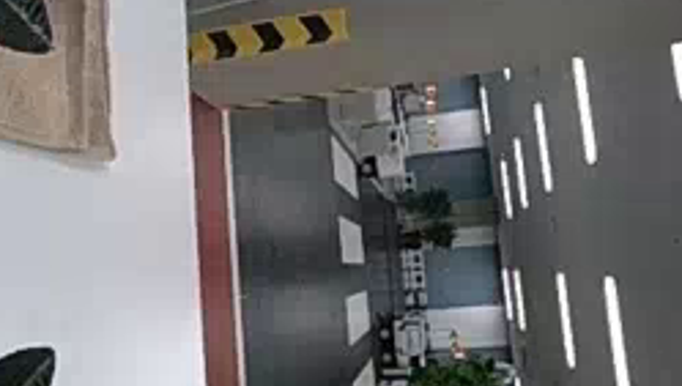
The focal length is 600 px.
Say which is more distant from the camera: point (310, 187) or point (401, 373). Return JSON.
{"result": "point (401, 373)"}
which is deeper point (603, 121) or point (535, 198)
Return JSON.
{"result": "point (535, 198)"}
What's the distance from my viewpoint to point (305, 212)? Measure in feet. A rough figure will do. Return JSON.
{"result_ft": 17}
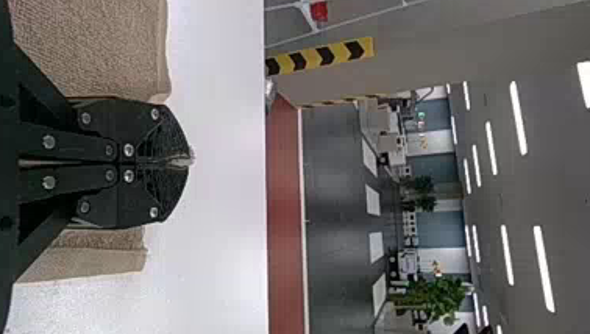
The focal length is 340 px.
Say which is more distant from the camera: point (526, 317) or point (548, 320). Return JSON.
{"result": "point (526, 317)"}
which is deeper point (183, 255) or point (390, 248)
Return JSON.
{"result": "point (390, 248)"}
What's the distance from my viewpoint to point (490, 119)? Measure in feet. A rough figure will do. Return JSON.
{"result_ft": 25}
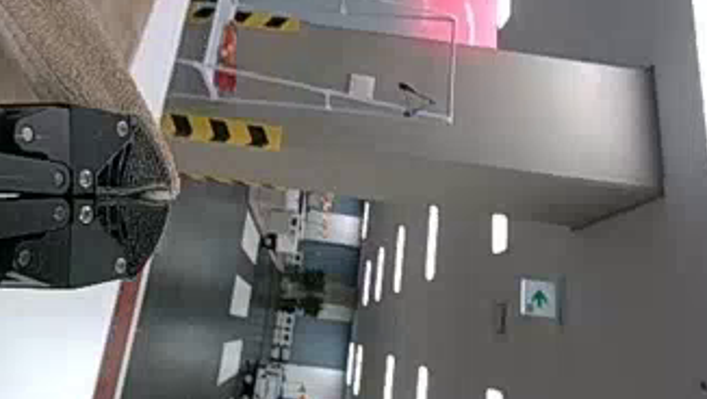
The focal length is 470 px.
Say which is more distant from the camera: point (189, 300) or point (389, 163). Return JSON.
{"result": "point (189, 300)"}
What's the distance from my viewpoint to point (350, 133)? Measure in feet. A rough figure will do. Return JSON.
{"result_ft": 8}
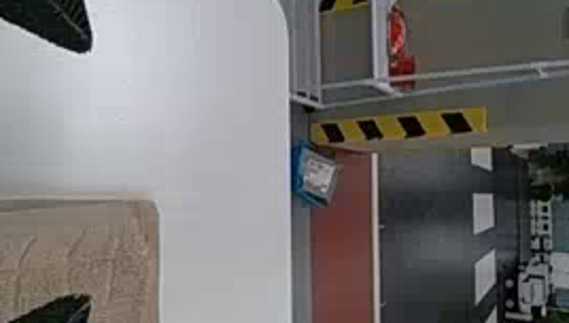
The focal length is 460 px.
Say which is more distant from the camera: point (69, 194) or point (521, 18). Return JSON.
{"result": "point (521, 18)"}
What's the distance from my viewpoint to point (555, 154)? Measure in feet. A rough figure will do. Return JSON.
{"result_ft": 40}
